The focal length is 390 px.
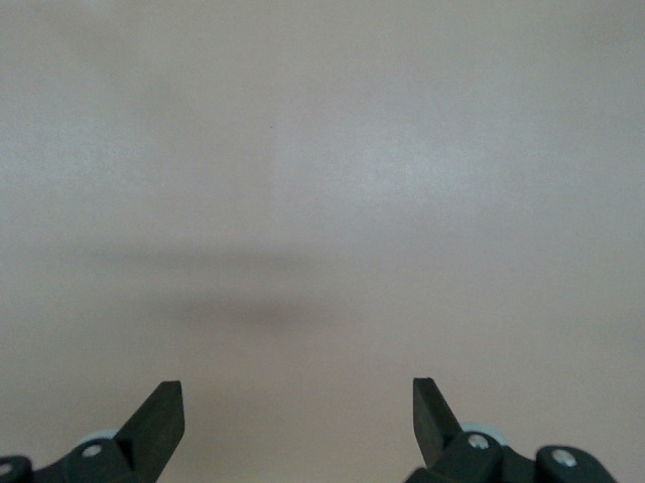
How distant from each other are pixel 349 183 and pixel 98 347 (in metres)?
0.481

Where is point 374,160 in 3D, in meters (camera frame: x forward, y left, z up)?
(0.582, -0.074, 0.123)

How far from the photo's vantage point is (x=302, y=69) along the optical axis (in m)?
0.572

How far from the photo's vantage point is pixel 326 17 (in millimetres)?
564

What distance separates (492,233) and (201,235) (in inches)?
17.50

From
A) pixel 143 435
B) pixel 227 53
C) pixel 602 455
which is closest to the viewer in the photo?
pixel 143 435

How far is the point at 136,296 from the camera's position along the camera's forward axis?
61.6 cm

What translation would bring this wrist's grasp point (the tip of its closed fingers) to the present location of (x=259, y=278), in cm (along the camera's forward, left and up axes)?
(44.3, 9.1, 0.5)

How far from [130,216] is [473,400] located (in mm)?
611

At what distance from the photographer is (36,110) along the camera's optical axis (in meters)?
0.592

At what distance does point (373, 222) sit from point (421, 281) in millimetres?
117

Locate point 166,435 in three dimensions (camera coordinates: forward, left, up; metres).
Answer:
(0.134, 0.055, -0.067)

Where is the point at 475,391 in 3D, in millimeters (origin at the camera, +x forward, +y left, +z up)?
(612, -237, -235)

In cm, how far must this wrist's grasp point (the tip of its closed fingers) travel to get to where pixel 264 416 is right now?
52.2

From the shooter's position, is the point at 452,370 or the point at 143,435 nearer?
the point at 143,435

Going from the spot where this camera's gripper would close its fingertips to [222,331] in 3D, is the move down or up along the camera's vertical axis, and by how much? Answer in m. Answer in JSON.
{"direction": "down", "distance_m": 0.081}

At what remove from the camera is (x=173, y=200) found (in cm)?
59.9

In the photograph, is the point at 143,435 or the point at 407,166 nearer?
the point at 143,435

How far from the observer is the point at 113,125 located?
590 mm

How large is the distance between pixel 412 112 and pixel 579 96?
0.797 ft

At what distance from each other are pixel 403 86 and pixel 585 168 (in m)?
0.295

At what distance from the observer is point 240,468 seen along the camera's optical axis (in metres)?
0.639

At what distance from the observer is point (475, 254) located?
59.1cm

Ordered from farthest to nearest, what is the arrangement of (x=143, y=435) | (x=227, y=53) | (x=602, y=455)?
(x=602, y=455) → (x=227, y=53) → (x=143, y=435)

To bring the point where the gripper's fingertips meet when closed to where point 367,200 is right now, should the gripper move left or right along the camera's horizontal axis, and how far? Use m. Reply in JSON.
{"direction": "right", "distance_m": 0.074}

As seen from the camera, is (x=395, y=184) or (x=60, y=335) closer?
(x=395, y=184)

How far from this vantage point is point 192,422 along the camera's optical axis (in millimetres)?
632
